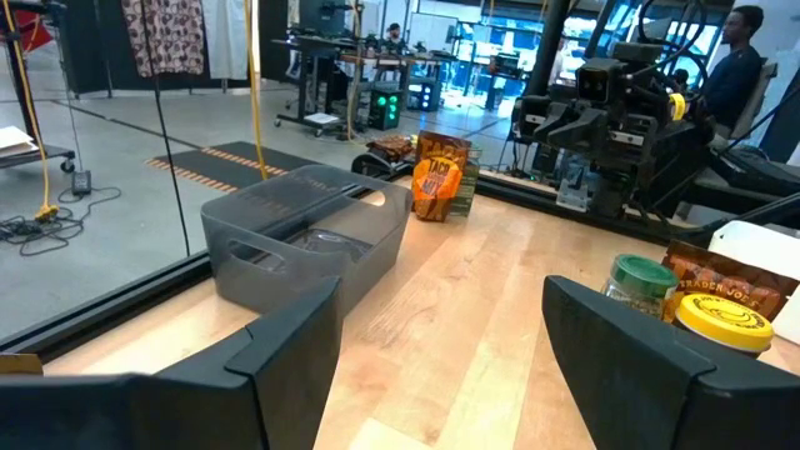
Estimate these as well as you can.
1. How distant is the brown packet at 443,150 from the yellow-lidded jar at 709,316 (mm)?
Approx. 396mm
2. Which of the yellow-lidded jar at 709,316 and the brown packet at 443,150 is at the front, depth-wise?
The yellow-lidded jar
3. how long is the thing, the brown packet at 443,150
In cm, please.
Approx. 12.4cm
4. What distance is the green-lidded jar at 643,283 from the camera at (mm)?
Approx. 287mm
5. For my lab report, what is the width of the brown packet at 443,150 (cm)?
Approx. 7.0cm
